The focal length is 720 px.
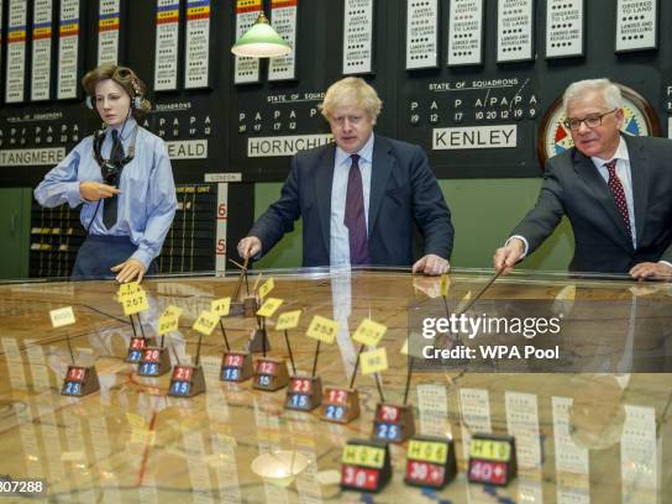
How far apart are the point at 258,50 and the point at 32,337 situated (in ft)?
7.26

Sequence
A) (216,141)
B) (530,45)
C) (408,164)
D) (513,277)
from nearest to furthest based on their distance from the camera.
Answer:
(513,277), (408,164), (530,45), (216,141)

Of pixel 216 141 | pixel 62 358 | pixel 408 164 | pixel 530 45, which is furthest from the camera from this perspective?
pixel 216 141

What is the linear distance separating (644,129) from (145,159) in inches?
75.9

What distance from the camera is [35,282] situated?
2200mm

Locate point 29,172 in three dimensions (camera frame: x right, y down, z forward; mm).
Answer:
(-1842, -478, 4330)

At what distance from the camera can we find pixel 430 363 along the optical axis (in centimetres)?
104

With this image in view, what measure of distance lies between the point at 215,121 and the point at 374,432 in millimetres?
3264

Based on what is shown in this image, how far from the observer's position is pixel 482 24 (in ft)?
10.4

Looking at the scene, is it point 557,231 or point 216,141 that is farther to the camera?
point 216,141

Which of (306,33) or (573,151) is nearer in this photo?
(573,151)

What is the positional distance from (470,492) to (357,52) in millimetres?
3051

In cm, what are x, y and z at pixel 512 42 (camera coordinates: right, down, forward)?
(76, -90, 310)

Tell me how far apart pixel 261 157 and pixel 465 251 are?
117 centimetres

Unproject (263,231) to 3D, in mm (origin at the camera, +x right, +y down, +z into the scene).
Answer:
(-254, -72, 2537)

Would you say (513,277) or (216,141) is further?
(216,141)

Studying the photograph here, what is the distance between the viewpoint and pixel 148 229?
2.23 m

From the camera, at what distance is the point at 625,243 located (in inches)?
86.5

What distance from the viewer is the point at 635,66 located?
9.57ft

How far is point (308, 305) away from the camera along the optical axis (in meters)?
1.58

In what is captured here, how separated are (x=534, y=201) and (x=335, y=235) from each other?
1.03 metres

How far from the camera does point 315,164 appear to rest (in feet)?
8.54

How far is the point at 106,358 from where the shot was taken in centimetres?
112
